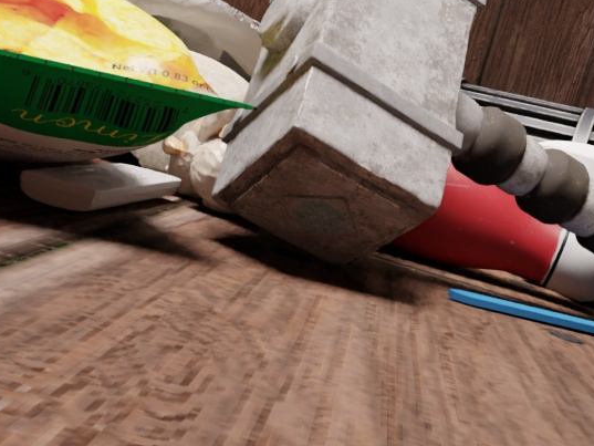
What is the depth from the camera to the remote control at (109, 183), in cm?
46.1
